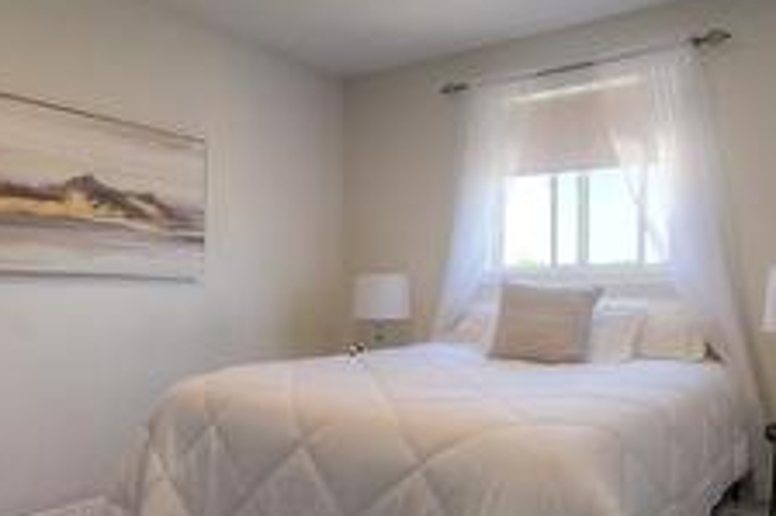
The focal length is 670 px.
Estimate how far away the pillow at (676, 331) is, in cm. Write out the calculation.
Edges: (636, 344), (708, 345)
Real size ≈ 32.2 cm
Size in the image = √((708 - 636)² + (345 - 344)²) = 72 px
Depth = focal length · real size / size in the image = 670 · 32.2 / 72 = 299.6 cm
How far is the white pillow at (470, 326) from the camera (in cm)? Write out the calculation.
Edges: (490, 300), (475, 349)
Real size ≈ 27.3 cm
Size in the image = √((490 - 475)² + (349 - 300)²) = 51 px
Depth = focal length · real size / size in the image = 670 · 27.3 / 51 = 358.6 cm
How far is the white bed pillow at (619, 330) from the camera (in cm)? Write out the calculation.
Edges: (619, 300), (619, 361)
Real size ≈ 28.3 cm
Size in the image = 361 - 300 = 61 px
Depth = focal length · real size / size in the image = 670 · 28.3 / 61 = 310.8 cm
